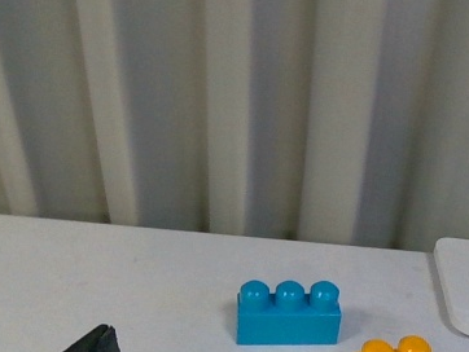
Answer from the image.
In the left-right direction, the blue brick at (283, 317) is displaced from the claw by 5 mm left.
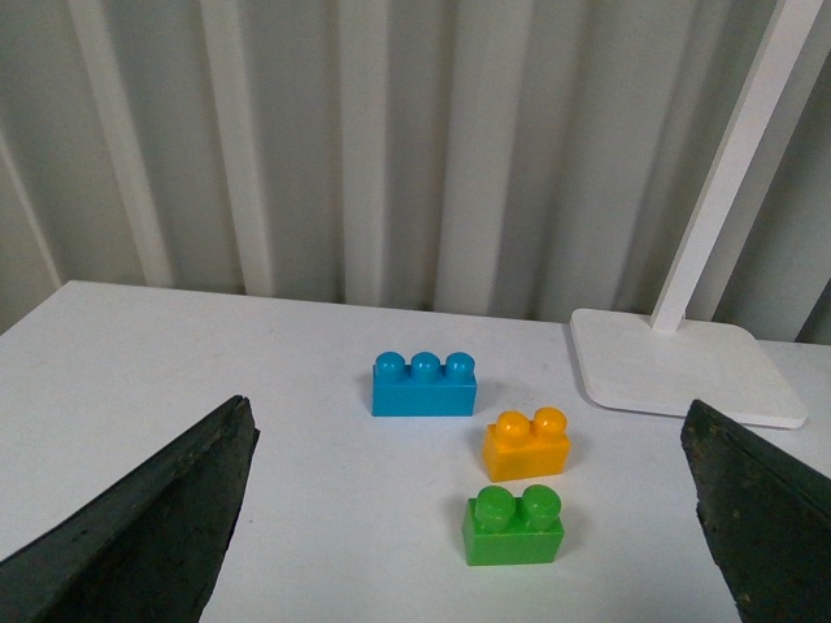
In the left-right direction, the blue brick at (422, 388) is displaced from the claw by 3 mm left.
